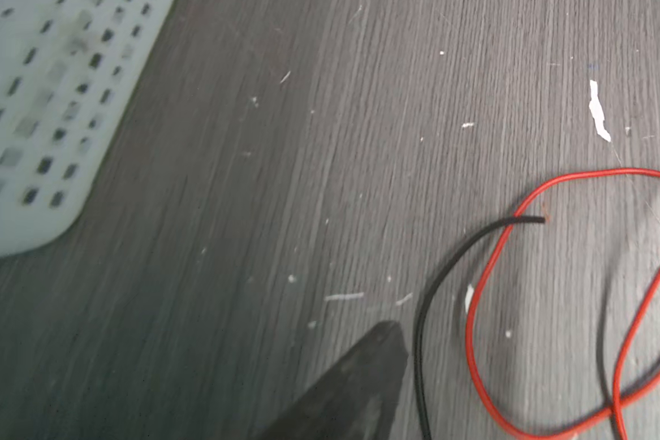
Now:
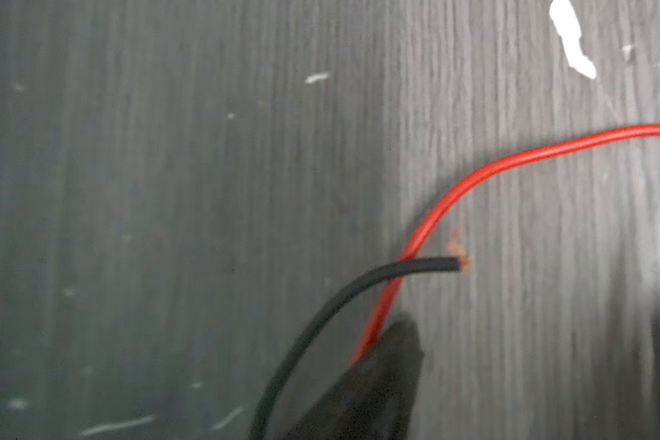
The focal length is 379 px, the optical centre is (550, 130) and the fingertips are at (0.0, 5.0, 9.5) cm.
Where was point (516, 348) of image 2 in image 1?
[561, 278]
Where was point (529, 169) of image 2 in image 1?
[574, 183]
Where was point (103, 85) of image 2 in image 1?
[357, 115]
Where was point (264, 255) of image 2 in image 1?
[432, 213]
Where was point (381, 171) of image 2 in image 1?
[497, 176]
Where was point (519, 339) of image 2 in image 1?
[563, 273]
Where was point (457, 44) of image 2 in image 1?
[541, 116]
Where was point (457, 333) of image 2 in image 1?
[530, 266]
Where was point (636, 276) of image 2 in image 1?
[626, 246]
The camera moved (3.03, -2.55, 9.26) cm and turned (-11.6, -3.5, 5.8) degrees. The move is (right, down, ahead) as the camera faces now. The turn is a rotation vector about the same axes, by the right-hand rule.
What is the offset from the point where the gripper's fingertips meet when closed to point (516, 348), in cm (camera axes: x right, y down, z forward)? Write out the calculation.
In image 1: (561, 278)
Lens distortion: small
Corrected for the turn = (561, 278) rotated by (11.6, 3.5, -5.8) degrees = (593, 193)
Parallax in y = 193 - 348 = -155 px
Pixels from centre = 193 - 130 = 63 px
Depth = (focal length * move down - pixels from centre * move ahead) / parallax = (379 * (-2.55) - 63 * 9.26) / (-155) = (-966.45 - 583.38) / (-155) = -1549.83 / (-155) = 10.0 cm
Right of the camera ~ -0.9 cm
Down from the camera ~ 5.4 cm
Offset = (right, down, depth) - fingertips = (-0.9, 5.4, 10.0) - (0.0, 5.0, 9.5) = (-0.9, 0.4, 0.5) cm
Between the fingers? yes
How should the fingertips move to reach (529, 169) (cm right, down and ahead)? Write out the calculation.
In image 1: (574, 183)
Lens distortion: small
Corrected for the turn = (574, 183) rotated by (11.6, 3.5, -5.8) degrees = (599, 102)
Parallax in x = 599 - 529 = 70 px
Pixels from centre = 599 - 550 = 49 px
Depth = (focal length * move right - pixels from centre * move ahead) / parallax = (379 * 3.03 - 49 * 9.26) / 70 = (1148.37 - 453.74) / 70 = 694.63 / 70 = 9.9 cm
Right of the camera = (x - centre x) * depth / focal length = (529 - 550) * 9.9 / 379 = -0.5 cm
Down from the camera = (y - centre y) * depth / focal length = (169 - 130) * 9.9 / 379 = 1.0 cm
Offset = (right, down, depth) - fingertips = (-0.5, 1.0, 9.9) - (0.0, 5.0, 9.5) = (-0.5, -4.0, 0.4) cm
Between the fingers? no
